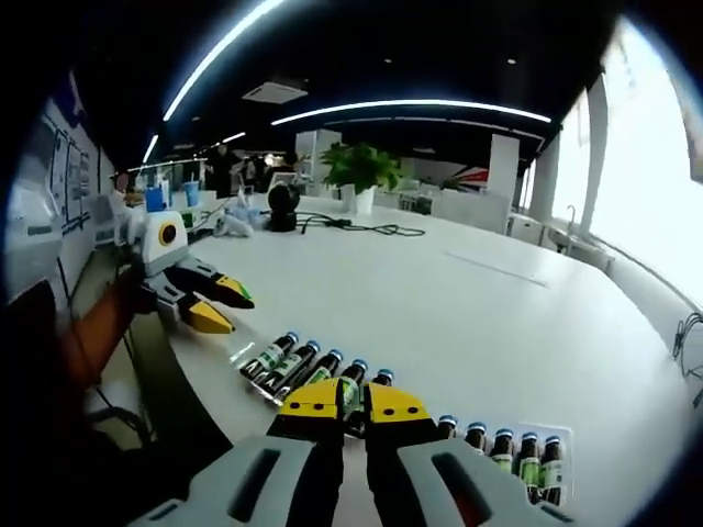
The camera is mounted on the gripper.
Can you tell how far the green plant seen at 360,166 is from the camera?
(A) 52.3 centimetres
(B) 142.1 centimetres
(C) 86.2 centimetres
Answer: (C) 86.2 centimetres
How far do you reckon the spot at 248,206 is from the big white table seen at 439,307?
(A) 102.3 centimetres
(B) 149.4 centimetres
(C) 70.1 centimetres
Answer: (C) 70.1 centimetres
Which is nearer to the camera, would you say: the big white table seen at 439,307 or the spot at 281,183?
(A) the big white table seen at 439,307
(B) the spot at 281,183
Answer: (A) the big white table seen at 439,307
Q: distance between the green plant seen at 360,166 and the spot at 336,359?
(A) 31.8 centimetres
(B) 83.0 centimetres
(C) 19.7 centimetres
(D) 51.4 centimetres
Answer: (B) 83.0 centimetres
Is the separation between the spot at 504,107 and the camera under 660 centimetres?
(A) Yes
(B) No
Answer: (A) Yes
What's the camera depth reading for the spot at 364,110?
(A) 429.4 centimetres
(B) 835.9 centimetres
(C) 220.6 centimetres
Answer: (A) 429.4 centimetres
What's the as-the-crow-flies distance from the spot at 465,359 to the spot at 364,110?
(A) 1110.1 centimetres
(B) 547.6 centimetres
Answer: (B) 547.6 centimetres
